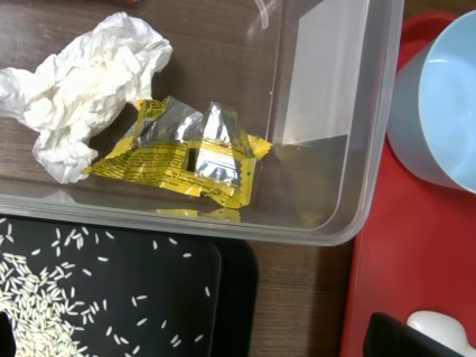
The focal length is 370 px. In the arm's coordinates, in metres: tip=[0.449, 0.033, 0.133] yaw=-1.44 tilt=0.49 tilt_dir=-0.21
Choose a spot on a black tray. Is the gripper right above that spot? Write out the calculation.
Black tray: pixel (150, 272)
Going straight down, the gripper lands at: (151, 256)
Offset right in the image ~ 0.000 m
Offset up in the image ~ -0.010 m
Image right, in the arm's axes = (cos(yaw), sin(yaw)) = (cos(-1.44), sin(-1.44)) = (0.130, -0.991)
Image up, in the arm's axes = (-sin(yaw), cos(yaw)) = (0.991, 0.130)
Move = offset right * image right + offset up * image up = 0.000 * (0.130, -0.991) + (-0.010) * (0.991, 0.130) = (-0.010, -0.001) m
New position = tip + move = (0.449, 0.033) + (-0.010, -0.001) = (0.439, 0.032) m
Length of the move = sqrt((-0.010)**2 + (-0.001)**2) = 0.010 m
Lined up (within 0.02 m)? 0.010 < 0.02, so yes
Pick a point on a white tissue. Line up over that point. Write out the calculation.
White tissue: pixel (65, 100)
Going straight down, the gripper lands at: (151, 256)
Offset right in the image ~ -0.049 m
Offset up in the image ~ 0.088 m
Image right, in the arm's axes = (cos(yaw), sin(yaw)) = (cos(-1.44), sin(-1.44)) = (0.130, -0.991)
Image up, in the arm's axes = (-sin(yaw), cos(yaw)) = (0.991, 0.130)
Move = offset right * image right + offset up * image up = -0.049 * (0.130, -0.991) + 0.088 * (0.991, 0.130) = (0.081, 0.060) m
New position = tip + move = (0.449, 0.033) + (0.081, 0.060) = (0.530, 0.093) m
Length of the move = sqrt(0.081**2 + 0.060**2) = 0.101 m
Lined up before the move (within 0.02 m)? 0.101 >= 0.02, so no
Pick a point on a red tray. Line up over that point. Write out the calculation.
Red tray: pixel (429, 266)
Going straight down, the gripper lands at: (151, 256)
Offset right in the image ~ 0.212 m
Offset up in the image ~ -0.012 m
Image right, in the arm's axes = (cos(yaw), sin(yaw)) = (cos(-1.44), sin(-1.44)) = (0.130, -0.991)
Image up, in the arm's axes = (-sin(yaw), cos(yaw)) = (0.991, 0.130)
Move = offset right * image right + offset up * image up = 0.212 * (0.130, -0.991) + (-0.012) * (0.991, 0.130) = (0.016, -0.212) m
New position = tip + move = (0.449, 0.033) + (0.016, -0.212) = (0.465, -0.179) m
Length of the move = sqrt(0.016**2 + (-0.212)**2) = 0.213 m
Lined up before the move (within 0.02 m)? 0.213 >= 0.02, so no
